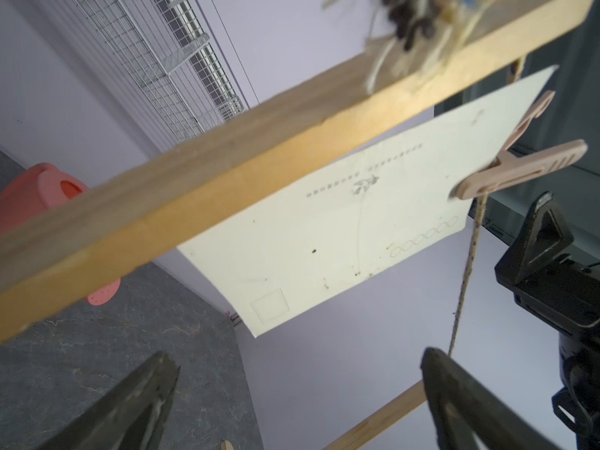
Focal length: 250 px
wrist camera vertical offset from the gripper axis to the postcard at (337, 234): In the wrist view, the vertical jog that puts the tool tip in line with the postcard at (337, 234) is 3.1 cm up.
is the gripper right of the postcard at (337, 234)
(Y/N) N
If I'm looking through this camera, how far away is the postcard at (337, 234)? The camera's distance to the postcard at (337, 234) comes out to 11.6 cm.
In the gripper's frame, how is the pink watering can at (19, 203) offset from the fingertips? In the end effector's own frame, reaching the pink watering can at (19, 203) takes a move of 31.3 cm to the left, 2.4 cm down and 20.5 cm forward.
